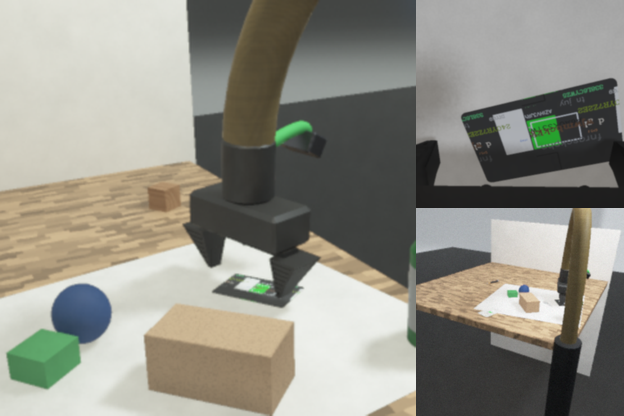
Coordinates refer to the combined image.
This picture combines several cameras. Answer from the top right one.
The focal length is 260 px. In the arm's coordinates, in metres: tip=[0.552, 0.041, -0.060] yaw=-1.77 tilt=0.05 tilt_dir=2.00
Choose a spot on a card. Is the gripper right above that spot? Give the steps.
Card: at (546, 131)
Where the gripper would land: (523, 142)
Offset right in the image ≈ 0.013 m
Offset up in the image ≈ 0.009 m
Image right, in the arm's axes = (cos(yaw), sin(yaw)) = (cos(-1.77), sin(-1.77)) = (-0.198, -0.980)
Image up, in the arm's axes = (-sin(yaw), cos(yaw)) = (0.980, -0.198)
Move = offset right × image right + offset up × image up = 0.013 × (-0.198, -0.980) + 0.009 × (0.980, -0.198) = (0.006, -0.015) m
New position = tip + move = (0.552, 0.041) + (0.006, -0.015) = (0.558, 0.026) m
Distance to move = √(0.006² + (-0.015)²) = 0.016 m
Lined up (within 0.02 m)? 0.016 < 0.02, so yes
